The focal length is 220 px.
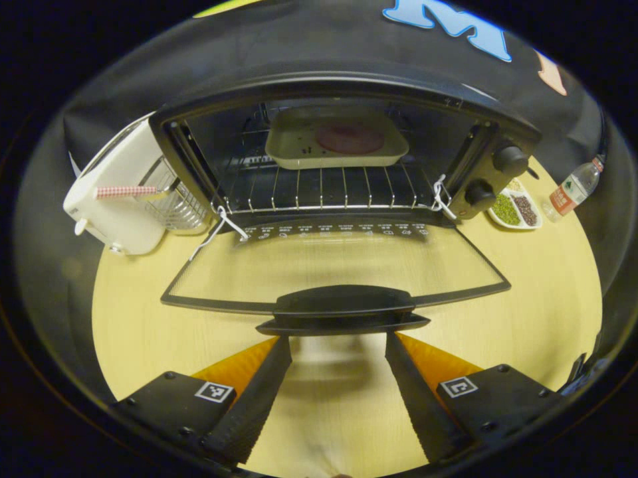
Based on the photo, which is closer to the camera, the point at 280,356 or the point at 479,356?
the point at 280,356

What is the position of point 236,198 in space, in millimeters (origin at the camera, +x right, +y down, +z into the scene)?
(-103, -57, 249)

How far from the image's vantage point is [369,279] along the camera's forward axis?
8.62 inches

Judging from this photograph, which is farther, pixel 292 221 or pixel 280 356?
pixel 292 221

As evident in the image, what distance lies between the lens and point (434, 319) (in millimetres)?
189

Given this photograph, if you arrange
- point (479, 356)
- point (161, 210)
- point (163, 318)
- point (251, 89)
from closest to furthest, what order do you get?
point (251, 89) < point (479, 356) < point (163, 318) < point (161, 210)

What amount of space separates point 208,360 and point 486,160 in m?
0.38

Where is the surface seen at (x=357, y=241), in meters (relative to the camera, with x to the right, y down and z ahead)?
(0.045, 0.003, 0.243)

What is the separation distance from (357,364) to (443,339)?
97 millimetres

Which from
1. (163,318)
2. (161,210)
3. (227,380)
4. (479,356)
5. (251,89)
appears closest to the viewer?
(227,380)

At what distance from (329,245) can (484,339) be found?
0.23 metres

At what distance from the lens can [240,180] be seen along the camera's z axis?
10.08 inches

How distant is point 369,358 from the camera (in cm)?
17.5

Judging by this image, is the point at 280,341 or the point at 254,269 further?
the point at 254,269

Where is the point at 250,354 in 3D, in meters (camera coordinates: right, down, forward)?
(-0.043, 0.080, 0.108)

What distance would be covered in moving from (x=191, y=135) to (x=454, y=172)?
0.844 ft

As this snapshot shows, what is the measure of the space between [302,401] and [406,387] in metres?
0.14

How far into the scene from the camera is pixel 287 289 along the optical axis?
21.9 centimetres

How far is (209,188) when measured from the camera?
21.2 cm

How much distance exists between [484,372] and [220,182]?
292mm

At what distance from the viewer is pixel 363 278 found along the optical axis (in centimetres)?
22.0

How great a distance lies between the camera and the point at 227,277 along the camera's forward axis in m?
0.23

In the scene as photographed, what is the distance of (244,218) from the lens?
0.819 feet
